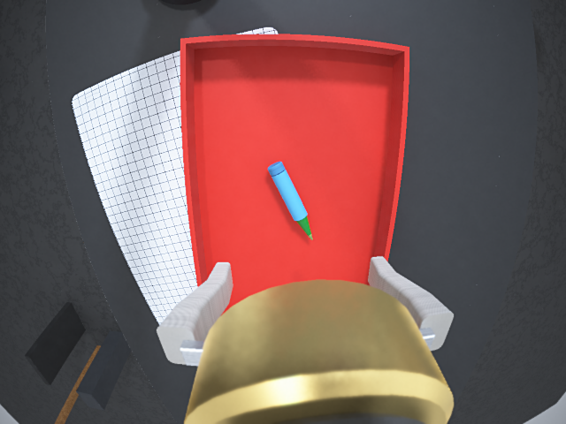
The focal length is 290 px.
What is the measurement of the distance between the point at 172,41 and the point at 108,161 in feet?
0.472

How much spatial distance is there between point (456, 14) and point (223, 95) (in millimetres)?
271

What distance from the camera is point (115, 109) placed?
0.853 ft

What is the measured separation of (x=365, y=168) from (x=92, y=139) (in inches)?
11.64

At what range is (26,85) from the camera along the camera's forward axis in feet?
3.253

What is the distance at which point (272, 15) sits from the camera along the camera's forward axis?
0.237 metres

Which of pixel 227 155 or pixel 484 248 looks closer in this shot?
pixel 227 155

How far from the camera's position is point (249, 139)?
0.276 meters

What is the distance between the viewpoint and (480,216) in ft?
1.051

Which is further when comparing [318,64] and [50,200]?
[50,200]

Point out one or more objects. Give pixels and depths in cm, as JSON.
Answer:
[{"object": "tray", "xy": [317, 141], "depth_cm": 27.9}, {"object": "marker", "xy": [290, 196], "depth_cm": 28.2}]

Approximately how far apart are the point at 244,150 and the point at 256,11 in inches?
5.51

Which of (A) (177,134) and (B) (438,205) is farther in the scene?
(B) (438,205)

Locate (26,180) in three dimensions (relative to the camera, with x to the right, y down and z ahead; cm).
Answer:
(-139.0, -17.1, 116.8)

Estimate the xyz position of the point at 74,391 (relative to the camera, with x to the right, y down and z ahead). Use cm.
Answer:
(-121.8, 105.3, 118.9)

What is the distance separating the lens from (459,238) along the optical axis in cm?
32.9

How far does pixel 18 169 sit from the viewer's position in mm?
1141

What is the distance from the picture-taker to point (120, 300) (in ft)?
1.134
